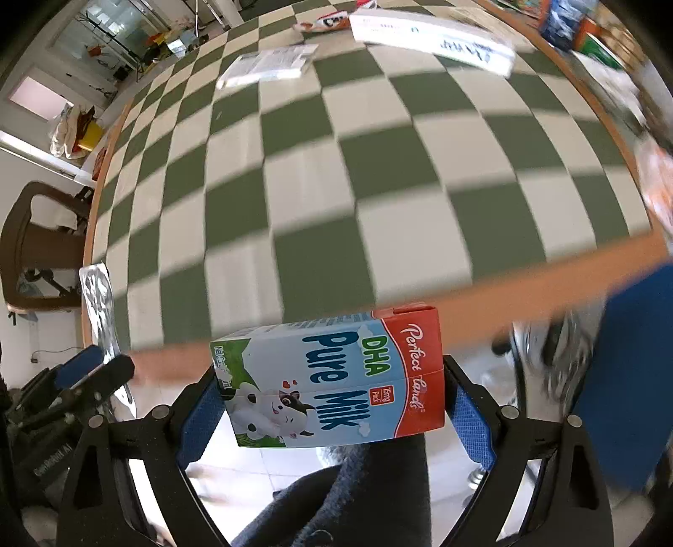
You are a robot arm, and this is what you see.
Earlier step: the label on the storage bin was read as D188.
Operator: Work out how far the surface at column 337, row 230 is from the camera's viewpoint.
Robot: Approximately 205 mm.
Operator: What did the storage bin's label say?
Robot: D188
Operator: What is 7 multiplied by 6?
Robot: 7 multiplied by 6 is 42.
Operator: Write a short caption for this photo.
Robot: A gripper holds a milk carton in front of a table with a checkered top.
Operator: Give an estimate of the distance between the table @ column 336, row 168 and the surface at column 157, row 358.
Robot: Approximately 272 mm.
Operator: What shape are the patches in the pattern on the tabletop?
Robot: They are squares in a checkered pattern.
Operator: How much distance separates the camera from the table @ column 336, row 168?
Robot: Approximately 213 mm.
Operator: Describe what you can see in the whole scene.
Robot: A black gripper with blue pads is holding a Perfect Land milk carton near the edge of a green and cream checkered table. A few packages lie on the far side of the table, with more clutter to the right. A brown chair stands on the left, and the floor is light-coloured.
